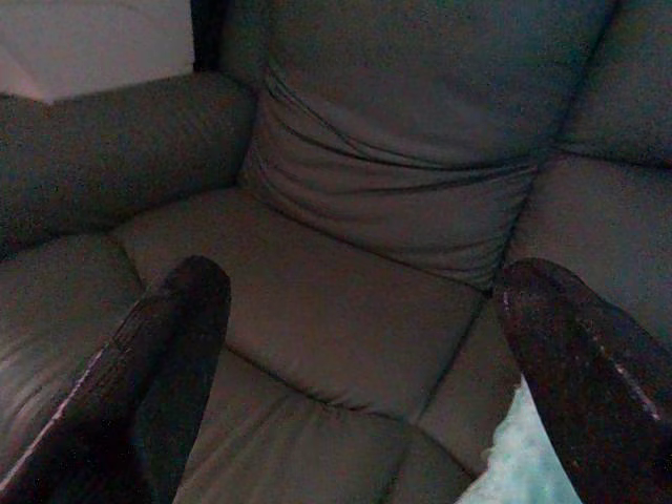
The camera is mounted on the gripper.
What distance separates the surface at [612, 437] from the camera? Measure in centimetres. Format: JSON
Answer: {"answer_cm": 6.5}
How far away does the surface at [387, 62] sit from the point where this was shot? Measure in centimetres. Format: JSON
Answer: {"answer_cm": 65.9}
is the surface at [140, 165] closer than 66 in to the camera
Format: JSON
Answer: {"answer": true}
